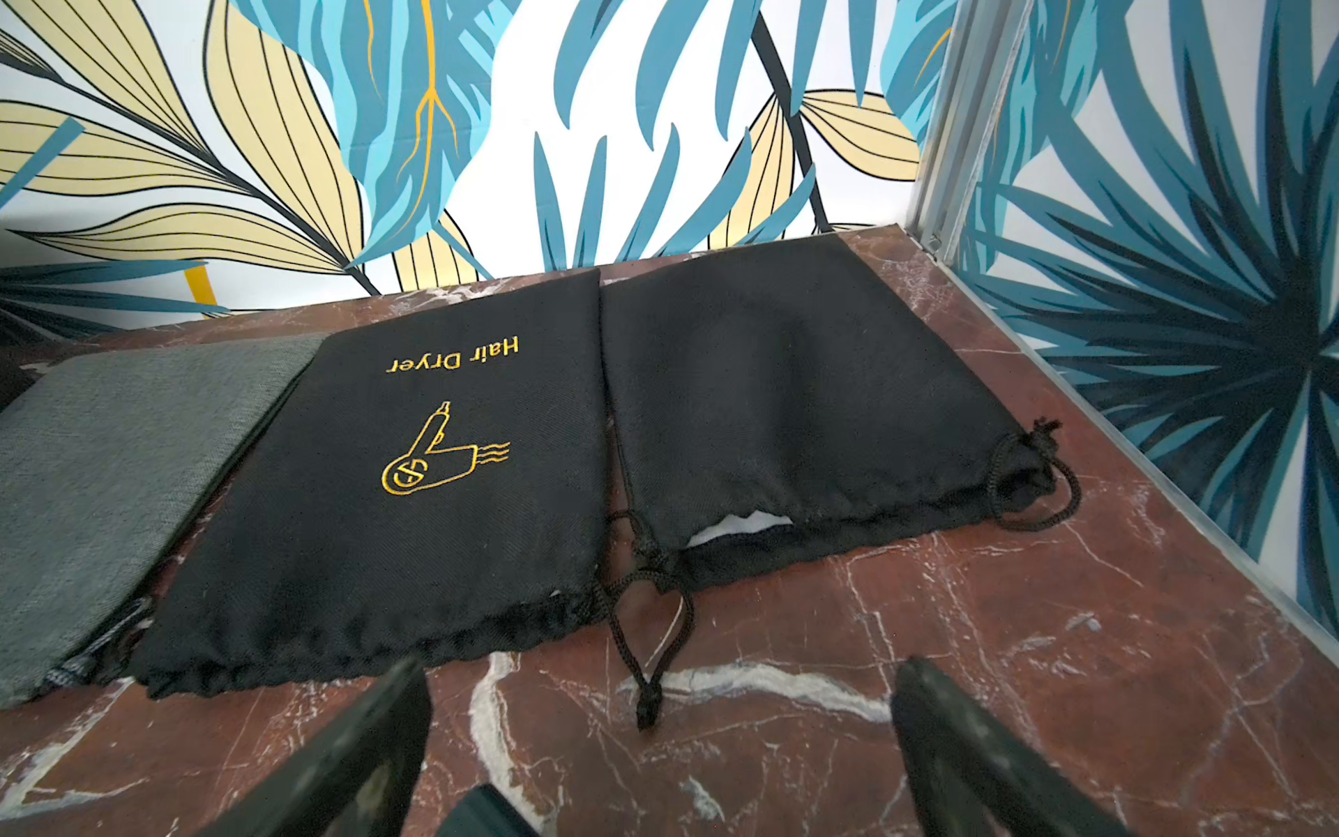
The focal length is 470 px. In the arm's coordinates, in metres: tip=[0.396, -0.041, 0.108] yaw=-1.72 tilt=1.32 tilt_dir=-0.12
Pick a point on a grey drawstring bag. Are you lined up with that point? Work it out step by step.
Grey drawstring bag: pixel (123, 437)
Going straight down, the gripper lands at: (684, 801)
Gap right in the picture ≈ -0.370 m
Gap up in the picture ≈ 0.184 m
Picture right, in the arm's axes = (cos(yaw), sin(yaw)) = (cos(-1.72), sin(-1.72)) = (-0.149, -0.989)
Picture up, in the arm's axes = (-sin(yaw), cos(yaw)) = (0.989, -0.149)
Move = gap right · picture right + gap up · picture up = -0.370 · (-0.149, -0.989) + 0.184 · (0.989, -0.149) = (0.237, 0.339) m
Goal = tip + move = (0.396, -0.041) + (0.237, 0.339) = (0.633, 0.298) m
Length of the move = √(0.237² + 0.339²) = 0.414 m
Lined up (within 0.02 m)? 0.414 ≥ 0.02, so no
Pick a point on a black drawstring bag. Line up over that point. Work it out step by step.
Black drawstring bag: pixel (406, 530)
Going straight down, the gripper lands at: (684, 801)
Gap right in the picture ≈ -0.134 m
Gap up in the picture ≈ 0.099 m
Picture right, in the arm's axes = (cos(yaw), sin(yaw)) = (cos(-1.72), sin(-1.72)) = (-0.149, -0.989)
Picture up, in the arm's axes = (-sin(yaw), cos(yaw)) = (0.989, -0.149)
Move = gap right · picture right + gap up · picture up = -0.134 · (-0.149, -0.989) + 0.099 · (0.989, -0.149) = (0.118, 0.118) m
Goal = tip + move = (0.396, -0.041) + (0.118, 0.118) = (0.514, 0.077) m
Length of the move = √(0.118² + 0.118²) = 0.167 m
Lined up before moving (within 0.02 m)? 0.167 ≥ 0.02, so no
